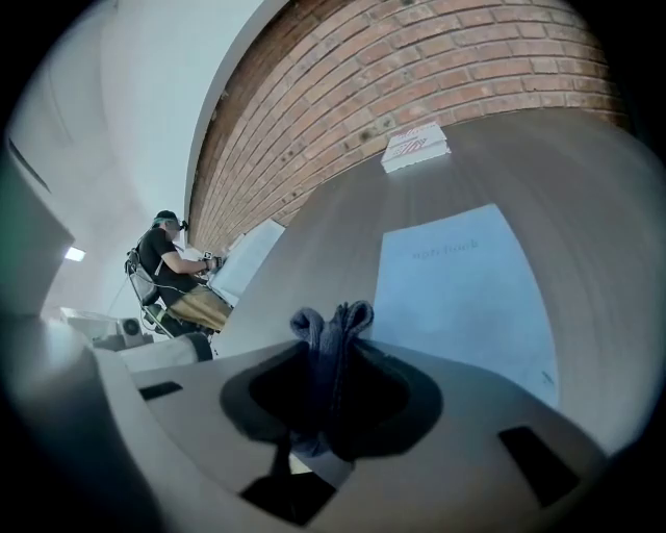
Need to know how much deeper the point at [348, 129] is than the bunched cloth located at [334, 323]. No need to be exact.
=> 393 millimeters.
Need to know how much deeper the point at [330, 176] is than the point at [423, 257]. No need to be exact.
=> 527 millimeters.
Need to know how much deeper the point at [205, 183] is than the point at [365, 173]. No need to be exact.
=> 545 millimeters.
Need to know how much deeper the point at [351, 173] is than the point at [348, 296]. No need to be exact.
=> 355 millimeters.
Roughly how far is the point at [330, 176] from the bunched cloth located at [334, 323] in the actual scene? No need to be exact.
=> 739 millimeters.
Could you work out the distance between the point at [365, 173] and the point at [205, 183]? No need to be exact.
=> 1322 millimeters.
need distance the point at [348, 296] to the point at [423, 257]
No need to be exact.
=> 103 millimeters.
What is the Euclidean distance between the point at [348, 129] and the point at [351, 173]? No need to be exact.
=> 176 millimeters.
